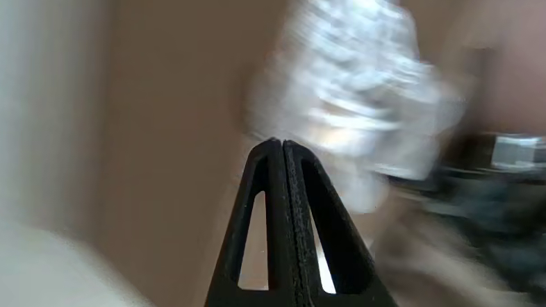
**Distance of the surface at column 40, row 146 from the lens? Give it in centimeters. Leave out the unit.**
23.9

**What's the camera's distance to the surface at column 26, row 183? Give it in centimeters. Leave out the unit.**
24.2

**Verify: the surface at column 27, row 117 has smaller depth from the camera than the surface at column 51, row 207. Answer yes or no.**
Yes

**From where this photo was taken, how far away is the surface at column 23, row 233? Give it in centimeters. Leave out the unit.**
25.6

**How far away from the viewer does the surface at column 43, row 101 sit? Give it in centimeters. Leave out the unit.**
22.9

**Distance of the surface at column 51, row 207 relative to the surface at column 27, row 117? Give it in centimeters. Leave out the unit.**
6.2

